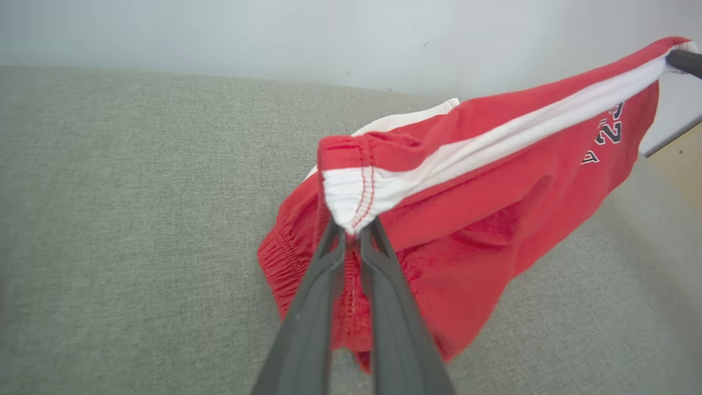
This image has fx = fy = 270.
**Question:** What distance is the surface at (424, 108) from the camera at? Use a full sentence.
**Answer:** The range from the camera to the surface at (424, 108) is 29.9 centimeters.

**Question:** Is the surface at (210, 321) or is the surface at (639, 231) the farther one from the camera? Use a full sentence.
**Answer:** Of the two, the surface at (210, 321) and the surface at (639, 231), the farther is the surface at (639, 231).

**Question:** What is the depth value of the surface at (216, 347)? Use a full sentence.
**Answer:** The surface at (216, 347) has a depth from the camera of 12.1 centimeters.

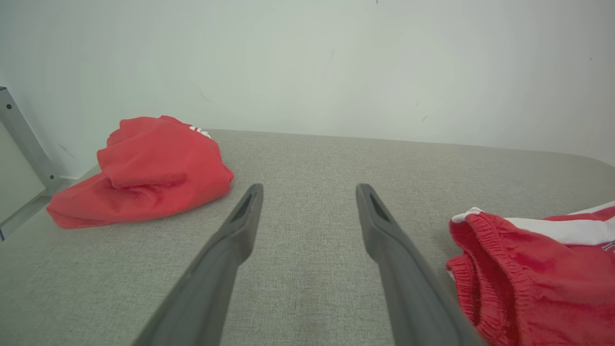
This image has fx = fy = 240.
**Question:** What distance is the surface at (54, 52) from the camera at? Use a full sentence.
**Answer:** The range from the camera to the surface at (54, 52) is 50.0 centimeters.

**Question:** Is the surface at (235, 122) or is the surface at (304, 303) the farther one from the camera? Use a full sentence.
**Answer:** Of the two, the surface at (235, 122) and the surface at (304, 303), the farther is the surface at (235, 122).

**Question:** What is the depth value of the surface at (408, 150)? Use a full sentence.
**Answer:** The surface at (408, 150) has a depth from the camera of 39.9 centimeters.

